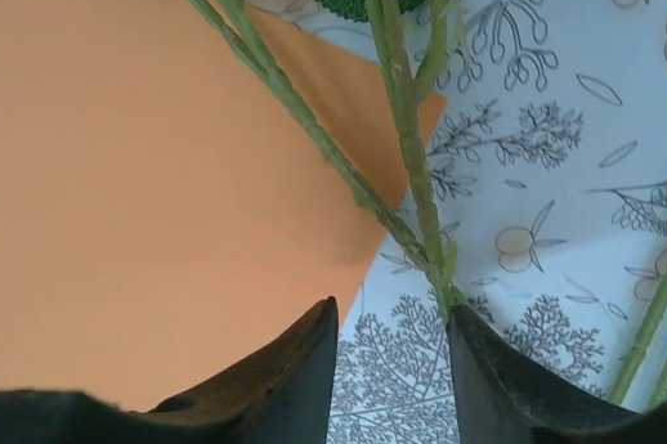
What forward distance along the tool axis separates the fingertips from the flowers seen at 415,135 in centimetres? Answer in JSON.
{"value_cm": 3.2}
What distance is the paper seen at 138,200 from the robot's fingertips in centimetres? Answer in JSON.
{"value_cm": 8.8}
What left-right shift would put the TCP in line with the flowers seen at 415,135 in centimetres? Answer in JSON. Positive means right.
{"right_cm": 0.6}
